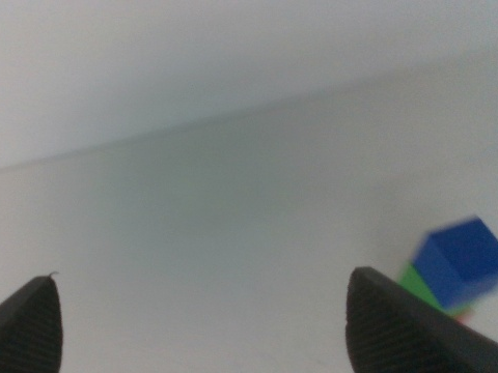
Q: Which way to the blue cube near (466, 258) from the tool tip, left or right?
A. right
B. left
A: A
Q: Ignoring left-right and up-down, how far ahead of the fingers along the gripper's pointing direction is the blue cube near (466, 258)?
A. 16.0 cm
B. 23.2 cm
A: B
